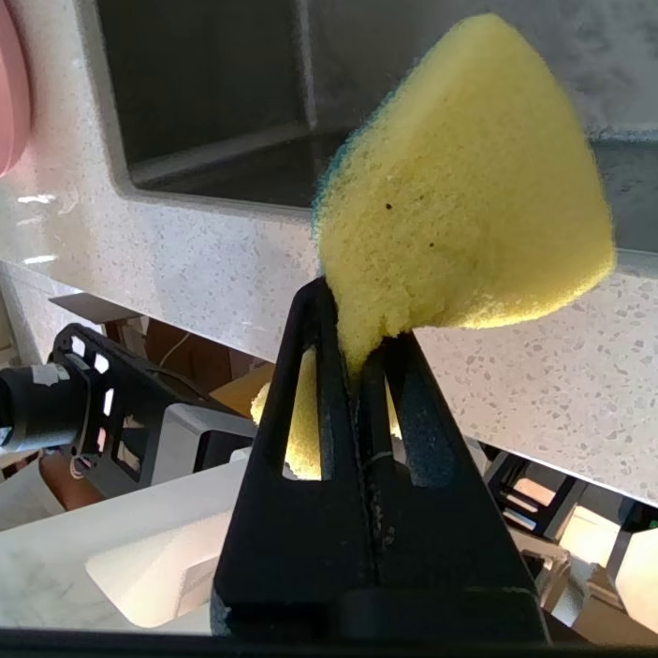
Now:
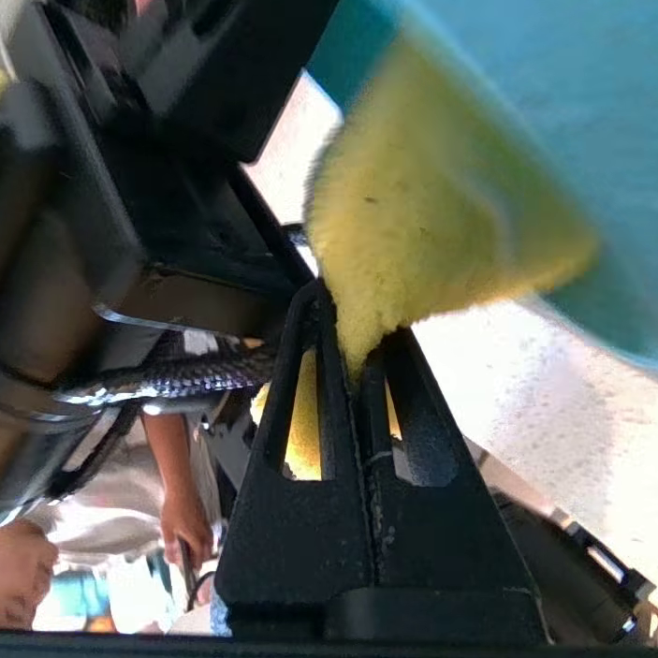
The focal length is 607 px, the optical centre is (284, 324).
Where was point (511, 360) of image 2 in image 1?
[243, 267]
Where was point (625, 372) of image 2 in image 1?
[300, 234]
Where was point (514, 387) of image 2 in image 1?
[252, 287]
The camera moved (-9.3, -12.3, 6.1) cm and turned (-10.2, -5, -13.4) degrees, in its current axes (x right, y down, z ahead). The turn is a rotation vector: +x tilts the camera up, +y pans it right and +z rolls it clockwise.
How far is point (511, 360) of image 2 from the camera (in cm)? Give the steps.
Same point in image 1: (243, 267)
Lens distortion: small
Corrected for the turn = (243, 267) rotated by (10.2, 5, 13.4) degrees = (323, 154)
Disparity in y = 154 - 360 = -206 px
Pixels from centre = 154 - 324 = -170 px
Depth = (focal length · move down - pixels from centre · move ahead) / disparity = (607 · (-12.3) - (-170) · 6.1) / (-206) = (-7466.1 - (-1037)) / (-206) = -6429.1 / (-206) = 31.2 cm
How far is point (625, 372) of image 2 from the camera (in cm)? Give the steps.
Same point in image 1: (300, 234)
Lens distortion: small
Corrected for the turn = (300, 234) rotated by (10.2, 5, 13.4) degrees = (389, 132)
Disparity in y = 132 - 372 = -240 px
Pixels from centre = 132 - 324 = -192 px
Depth = (focal length · move down - pixels from centre · move ahead) / disparity = (607 · (-12.3) - (-192) · 6.1) / (-240) = (-7466.1 - (-1171.2)) / (-240) = -6294.9 / (-240) = 26.2 cm
